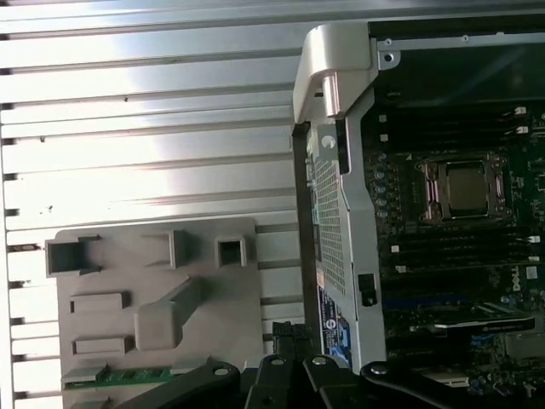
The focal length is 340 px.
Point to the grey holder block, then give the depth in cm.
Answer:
[153,281], 36.2 cm

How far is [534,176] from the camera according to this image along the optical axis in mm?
365

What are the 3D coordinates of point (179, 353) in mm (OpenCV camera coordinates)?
(-98, 154, 360)

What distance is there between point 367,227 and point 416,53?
0.396 ft

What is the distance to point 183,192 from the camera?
0.374 meters

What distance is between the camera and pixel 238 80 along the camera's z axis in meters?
0.380

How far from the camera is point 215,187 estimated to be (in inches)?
14.78

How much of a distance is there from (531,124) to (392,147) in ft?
0.520

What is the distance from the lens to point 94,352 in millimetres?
348

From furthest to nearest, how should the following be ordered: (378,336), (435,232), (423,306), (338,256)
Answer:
(435,232)
(423,306)
(338,256)
(378,336)

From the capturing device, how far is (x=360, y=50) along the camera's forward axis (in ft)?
0.693

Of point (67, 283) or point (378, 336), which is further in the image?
point (67, 283)

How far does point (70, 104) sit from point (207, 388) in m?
0.390

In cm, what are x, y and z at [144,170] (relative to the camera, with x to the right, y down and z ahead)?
(-14.1, -4.3, 37.5)

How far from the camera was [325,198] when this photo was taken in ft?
0.912

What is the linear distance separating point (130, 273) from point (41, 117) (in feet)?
0.671

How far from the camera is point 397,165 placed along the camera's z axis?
14.22 inches

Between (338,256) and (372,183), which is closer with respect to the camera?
(338,256)
